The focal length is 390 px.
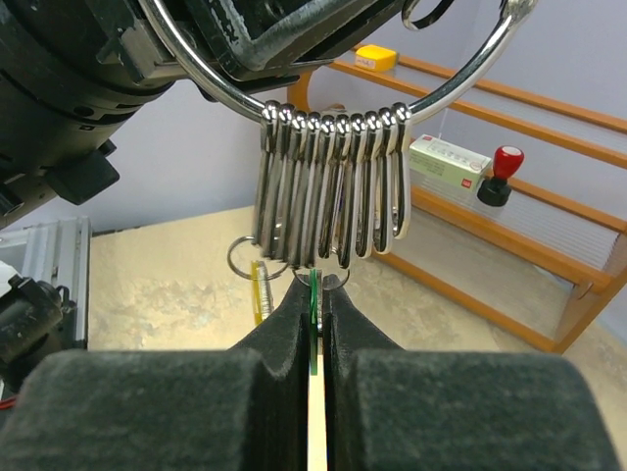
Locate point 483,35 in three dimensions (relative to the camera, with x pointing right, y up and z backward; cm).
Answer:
(30.3, 37.9, -70.5)

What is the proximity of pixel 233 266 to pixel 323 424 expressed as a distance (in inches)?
10.82

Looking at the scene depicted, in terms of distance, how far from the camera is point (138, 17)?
0.080 m

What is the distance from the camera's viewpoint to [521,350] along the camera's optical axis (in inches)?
21.15

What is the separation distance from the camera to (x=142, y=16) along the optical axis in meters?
0.080

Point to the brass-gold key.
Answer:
(260, 290)

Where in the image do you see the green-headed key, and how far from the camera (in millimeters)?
(313, 307), 109 millimeters

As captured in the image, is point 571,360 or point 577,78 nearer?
point 571,360

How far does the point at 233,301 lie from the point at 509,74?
61.0cm

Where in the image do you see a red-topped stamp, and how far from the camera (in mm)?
(502, 170), 499 mm

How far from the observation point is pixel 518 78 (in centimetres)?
65.7

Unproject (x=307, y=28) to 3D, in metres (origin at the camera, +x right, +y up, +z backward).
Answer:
(-0.003, 0.047, -0.086)

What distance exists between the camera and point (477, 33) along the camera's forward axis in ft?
2.350

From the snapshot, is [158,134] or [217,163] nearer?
[158,134]

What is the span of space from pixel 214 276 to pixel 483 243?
476 millimetres

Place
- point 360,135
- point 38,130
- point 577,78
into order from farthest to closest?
point 577,78 > point 38,130 > point 360,135

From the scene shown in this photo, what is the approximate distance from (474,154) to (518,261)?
0.230 meters

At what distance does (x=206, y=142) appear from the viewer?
0.667m

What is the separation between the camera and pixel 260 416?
0.039m

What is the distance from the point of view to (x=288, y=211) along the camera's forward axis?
10.7cm
